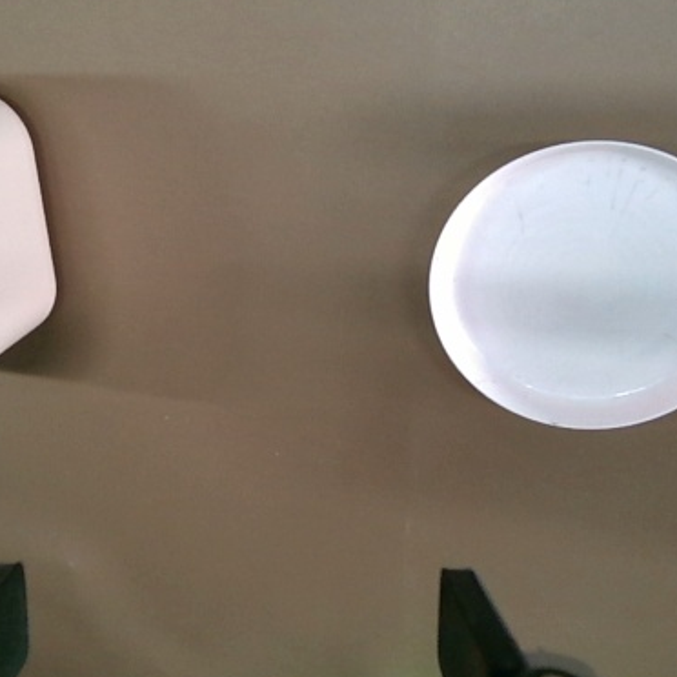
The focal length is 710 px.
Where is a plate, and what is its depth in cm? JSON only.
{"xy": [596, 281], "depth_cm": 43.2}
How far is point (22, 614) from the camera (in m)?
0.152
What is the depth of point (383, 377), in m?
0.516
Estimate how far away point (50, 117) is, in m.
0.531
